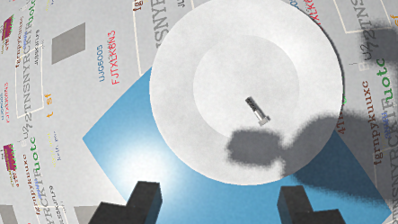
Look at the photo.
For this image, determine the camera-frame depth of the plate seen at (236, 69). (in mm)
210
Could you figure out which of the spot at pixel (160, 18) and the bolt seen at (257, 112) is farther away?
spot at pixel (160, 18)
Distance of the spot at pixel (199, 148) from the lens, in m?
0.204
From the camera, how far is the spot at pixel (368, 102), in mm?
188
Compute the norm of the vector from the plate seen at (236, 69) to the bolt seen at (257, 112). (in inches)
1.8
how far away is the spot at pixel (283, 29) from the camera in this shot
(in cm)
19.7
